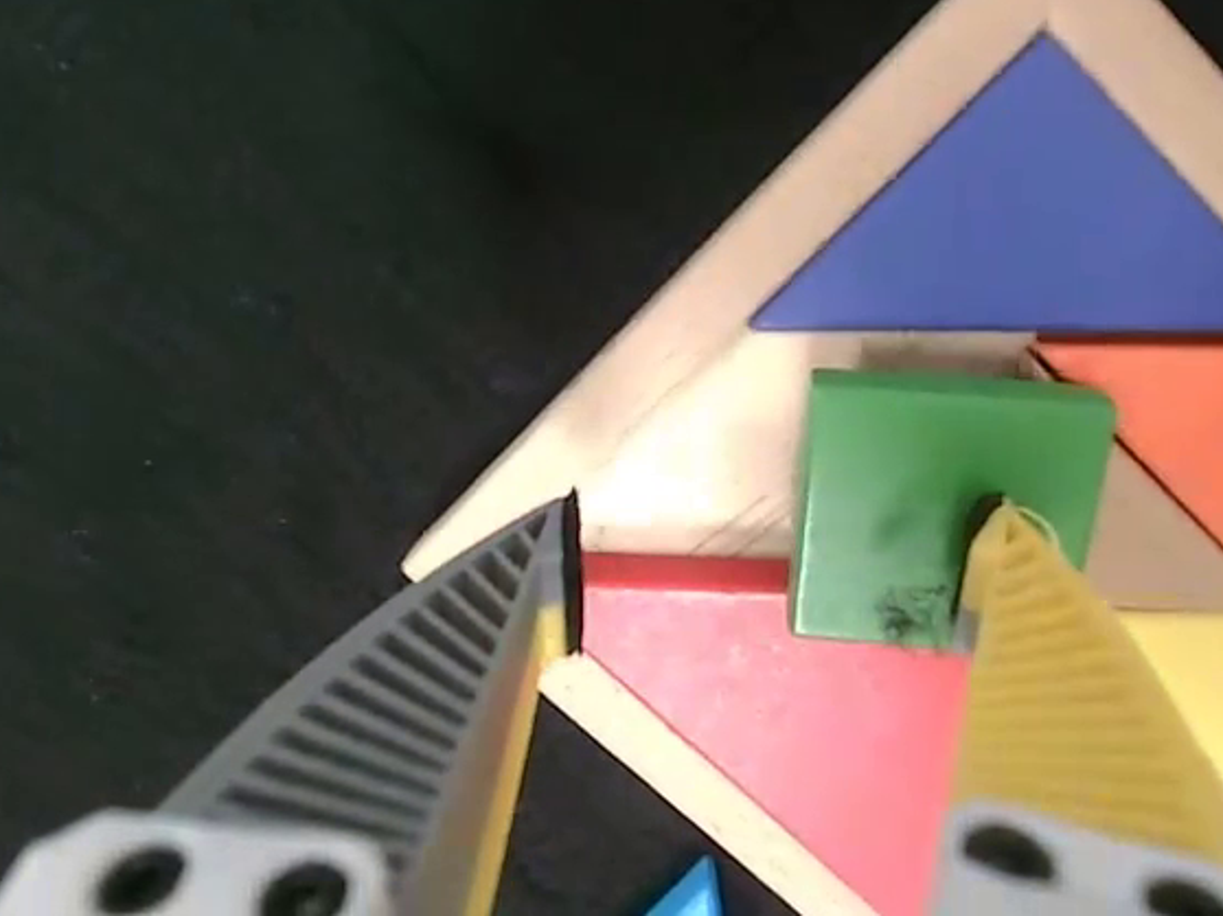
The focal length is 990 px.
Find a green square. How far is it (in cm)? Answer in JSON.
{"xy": [936, 500], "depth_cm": 12.4}
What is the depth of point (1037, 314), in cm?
12.3
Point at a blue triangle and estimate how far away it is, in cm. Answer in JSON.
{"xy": [1037, 215], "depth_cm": 11.9}
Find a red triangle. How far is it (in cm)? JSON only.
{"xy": [783, 728], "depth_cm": 14.8}
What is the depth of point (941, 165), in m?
0.118
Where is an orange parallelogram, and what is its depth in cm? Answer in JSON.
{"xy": [1221, 448], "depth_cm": 12.5}
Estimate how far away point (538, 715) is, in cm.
15.7
